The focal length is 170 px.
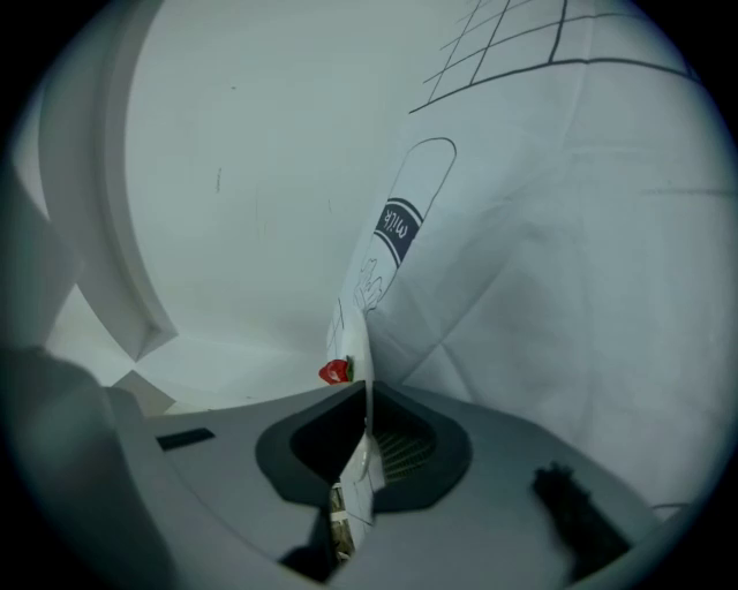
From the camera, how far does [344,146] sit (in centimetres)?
24.8

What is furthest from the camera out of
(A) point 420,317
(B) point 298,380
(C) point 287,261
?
(B) point 298,380

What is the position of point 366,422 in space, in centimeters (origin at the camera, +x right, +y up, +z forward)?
(-0.3, -8.3, 9.7)

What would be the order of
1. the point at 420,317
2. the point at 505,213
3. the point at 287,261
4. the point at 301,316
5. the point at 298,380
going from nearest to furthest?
the point at 505,213 → the point at 420,317 → the point at 287,261 → the point at 301,316 → the point at 298,380

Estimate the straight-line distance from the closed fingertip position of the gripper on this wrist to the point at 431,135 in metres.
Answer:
0.20

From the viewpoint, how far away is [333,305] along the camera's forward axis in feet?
1.60

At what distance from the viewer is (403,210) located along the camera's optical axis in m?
0.14

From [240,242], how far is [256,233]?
0.05 metres

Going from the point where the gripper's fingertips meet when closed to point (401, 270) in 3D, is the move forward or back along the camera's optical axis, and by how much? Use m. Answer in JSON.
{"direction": "forward", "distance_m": 0.037}

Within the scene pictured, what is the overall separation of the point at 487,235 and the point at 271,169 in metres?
0.35

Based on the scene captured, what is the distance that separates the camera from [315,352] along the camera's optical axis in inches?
25.12

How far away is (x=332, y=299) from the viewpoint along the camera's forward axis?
47.2cm

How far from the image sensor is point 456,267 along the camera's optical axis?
0.09m

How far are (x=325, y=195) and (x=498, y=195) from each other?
1.018ft

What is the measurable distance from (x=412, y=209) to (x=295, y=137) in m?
0.27

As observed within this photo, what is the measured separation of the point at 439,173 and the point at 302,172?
0.27 m

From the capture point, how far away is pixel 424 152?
0.398ft

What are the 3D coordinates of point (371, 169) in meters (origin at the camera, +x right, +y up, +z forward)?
(0.002, 0.226, 0.281)

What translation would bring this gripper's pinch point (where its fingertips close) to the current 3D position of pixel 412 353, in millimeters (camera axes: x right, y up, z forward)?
(37, 9, 15)

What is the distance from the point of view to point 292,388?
544 millimetres

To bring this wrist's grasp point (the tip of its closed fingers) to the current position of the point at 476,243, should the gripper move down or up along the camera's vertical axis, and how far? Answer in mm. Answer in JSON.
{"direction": "up", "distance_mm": 77}

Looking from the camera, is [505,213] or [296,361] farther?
[296,361]

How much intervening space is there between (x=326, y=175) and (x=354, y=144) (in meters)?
0.07

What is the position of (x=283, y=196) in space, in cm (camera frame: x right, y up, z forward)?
(-16.5, 18.2, 28.3)

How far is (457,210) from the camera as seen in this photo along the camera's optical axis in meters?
0.09

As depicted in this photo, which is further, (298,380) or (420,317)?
(298,380)
